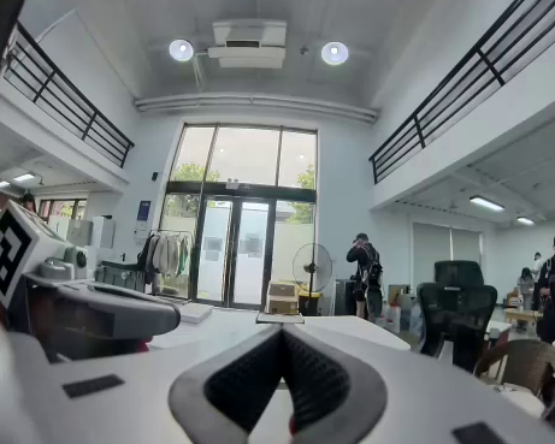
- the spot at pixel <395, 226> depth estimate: 394 cm.
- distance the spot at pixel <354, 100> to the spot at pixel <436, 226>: 421 cm.
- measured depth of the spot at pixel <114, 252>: 344 cm.
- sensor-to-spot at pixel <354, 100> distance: 439 cm.
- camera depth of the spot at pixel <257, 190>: 412 cm.
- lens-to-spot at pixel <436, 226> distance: 411 cm.
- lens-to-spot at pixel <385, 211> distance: 400 cm.
